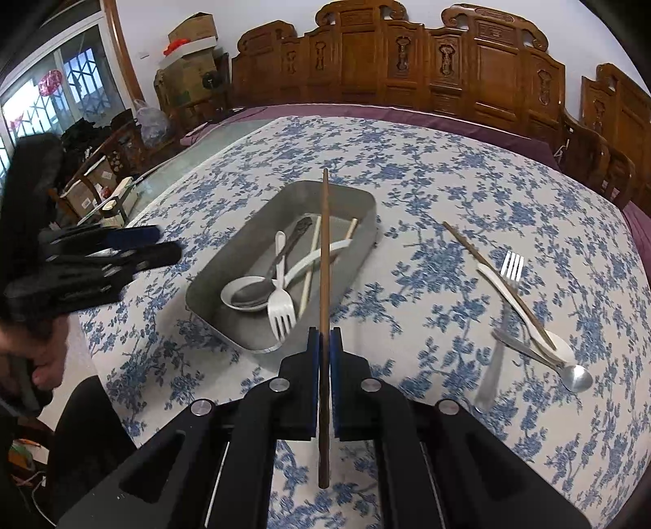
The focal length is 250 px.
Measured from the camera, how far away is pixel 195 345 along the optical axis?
0.240m

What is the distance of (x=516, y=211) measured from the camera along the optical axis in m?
0.294

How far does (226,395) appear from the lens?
202mm

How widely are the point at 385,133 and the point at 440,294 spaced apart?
44.7cm

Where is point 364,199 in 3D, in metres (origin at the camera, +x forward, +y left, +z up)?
(0.275, -0.046, 0.086)

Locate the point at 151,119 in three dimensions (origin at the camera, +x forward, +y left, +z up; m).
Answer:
(1.257, 1.279, 1.156)

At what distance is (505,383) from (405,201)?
0.269 m

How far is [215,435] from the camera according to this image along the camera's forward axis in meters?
0.058

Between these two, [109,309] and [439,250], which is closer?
[439,250]

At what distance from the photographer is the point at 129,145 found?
116.8 centimetres

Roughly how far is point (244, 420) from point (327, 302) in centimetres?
8.2

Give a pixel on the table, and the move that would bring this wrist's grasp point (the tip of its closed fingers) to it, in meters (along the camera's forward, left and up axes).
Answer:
(447, 162), offset (0.268, -0.233, 0.248)

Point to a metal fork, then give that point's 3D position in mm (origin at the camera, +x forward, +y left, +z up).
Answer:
(494, 366), at (179, -155, -84)

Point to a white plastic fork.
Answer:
(281, 307)

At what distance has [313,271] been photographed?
27.4 cm

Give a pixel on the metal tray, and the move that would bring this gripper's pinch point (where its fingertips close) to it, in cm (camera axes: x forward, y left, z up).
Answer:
[361, 203], offset (15.4, -4.3, 12.0)

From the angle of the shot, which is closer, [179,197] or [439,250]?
[439,250]

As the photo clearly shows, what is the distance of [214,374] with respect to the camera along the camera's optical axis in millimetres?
217

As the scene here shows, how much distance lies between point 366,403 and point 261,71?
75.15 inches

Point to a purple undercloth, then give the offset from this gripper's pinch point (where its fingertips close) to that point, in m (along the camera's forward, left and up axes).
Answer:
[405,114], offset (0.764, -0.357, 0.735)

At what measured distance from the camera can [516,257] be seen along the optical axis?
0.244 metres

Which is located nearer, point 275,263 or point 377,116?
point 275,263

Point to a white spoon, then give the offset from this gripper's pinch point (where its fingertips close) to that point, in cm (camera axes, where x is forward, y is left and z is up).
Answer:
[227,294], offset (11.4, 10.0, 1.7)
